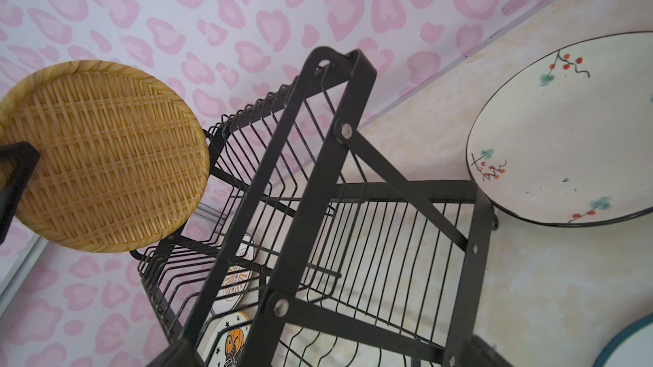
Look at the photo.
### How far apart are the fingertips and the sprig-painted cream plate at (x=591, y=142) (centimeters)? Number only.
33.2

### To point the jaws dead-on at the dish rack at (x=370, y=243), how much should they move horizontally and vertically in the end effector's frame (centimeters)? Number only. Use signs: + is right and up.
7.6, -15.8

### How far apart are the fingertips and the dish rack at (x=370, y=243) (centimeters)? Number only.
33.1

